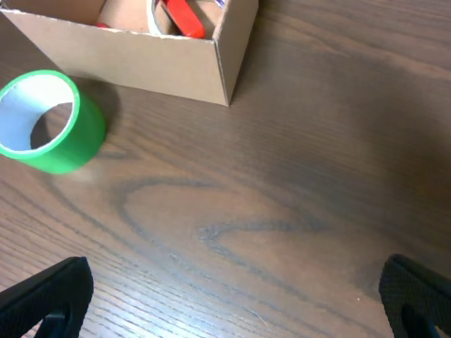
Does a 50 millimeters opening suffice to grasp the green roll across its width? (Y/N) N
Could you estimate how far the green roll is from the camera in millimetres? 302
